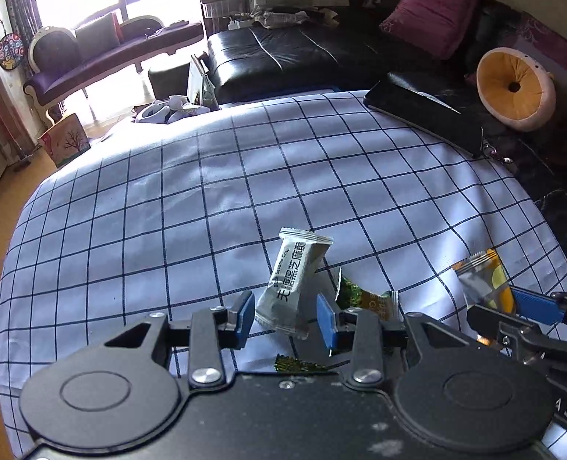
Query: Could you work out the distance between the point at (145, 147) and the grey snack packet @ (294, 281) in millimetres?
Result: Around 239 mm.
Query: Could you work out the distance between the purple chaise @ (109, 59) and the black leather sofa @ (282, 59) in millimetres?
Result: Around 1607 mm.
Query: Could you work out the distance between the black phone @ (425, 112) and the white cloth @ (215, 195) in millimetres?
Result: Around 276 mm.
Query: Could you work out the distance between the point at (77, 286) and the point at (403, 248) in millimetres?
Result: Around 287 mm.
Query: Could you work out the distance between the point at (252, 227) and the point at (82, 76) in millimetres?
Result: Around 2397 mm.
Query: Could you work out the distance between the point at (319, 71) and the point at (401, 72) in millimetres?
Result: Around 358 mm.
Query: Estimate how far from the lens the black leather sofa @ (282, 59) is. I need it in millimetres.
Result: Around 1033 mm.
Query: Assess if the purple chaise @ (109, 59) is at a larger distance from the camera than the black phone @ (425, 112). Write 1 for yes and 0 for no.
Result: 1
